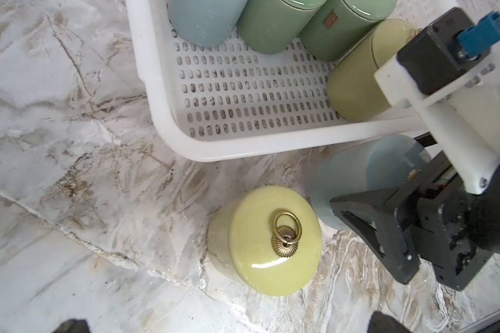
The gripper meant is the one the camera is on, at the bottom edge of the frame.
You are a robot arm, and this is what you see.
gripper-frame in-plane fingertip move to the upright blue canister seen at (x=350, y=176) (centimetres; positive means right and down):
10.3, 3.2
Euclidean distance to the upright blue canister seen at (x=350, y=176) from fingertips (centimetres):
18.9
